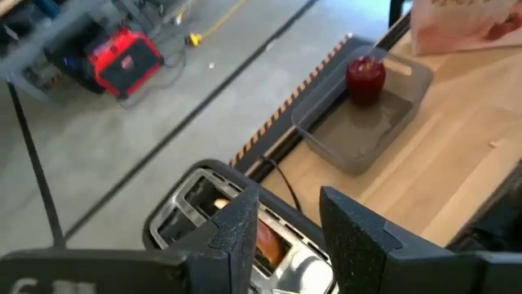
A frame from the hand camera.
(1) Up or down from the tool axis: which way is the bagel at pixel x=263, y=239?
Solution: Down.
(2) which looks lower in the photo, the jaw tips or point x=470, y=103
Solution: The jaw tips.
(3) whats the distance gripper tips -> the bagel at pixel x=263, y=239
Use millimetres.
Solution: 146 millimeters.
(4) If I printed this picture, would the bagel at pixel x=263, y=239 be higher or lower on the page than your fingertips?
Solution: Lower.
